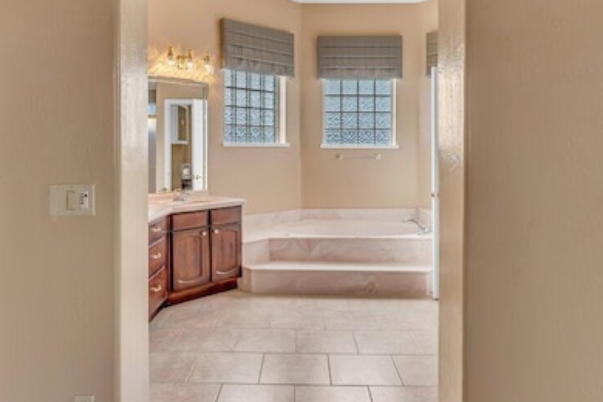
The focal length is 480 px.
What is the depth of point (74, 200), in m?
1.756
